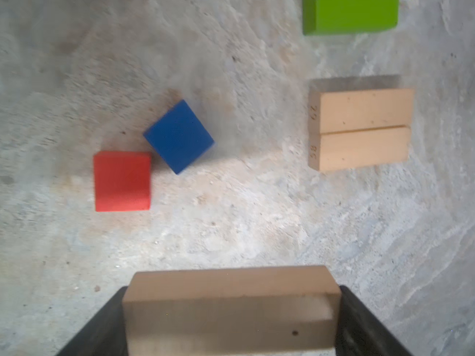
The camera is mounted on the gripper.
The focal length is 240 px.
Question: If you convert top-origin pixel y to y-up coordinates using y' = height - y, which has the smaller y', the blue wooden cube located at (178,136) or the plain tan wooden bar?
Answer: the plain tan wooden bar

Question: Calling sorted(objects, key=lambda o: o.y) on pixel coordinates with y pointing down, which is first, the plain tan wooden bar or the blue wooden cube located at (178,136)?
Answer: the blue wooden cube

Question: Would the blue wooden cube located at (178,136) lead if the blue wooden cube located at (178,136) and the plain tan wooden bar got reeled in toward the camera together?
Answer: no

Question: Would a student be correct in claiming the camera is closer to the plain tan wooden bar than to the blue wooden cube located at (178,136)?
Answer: yes

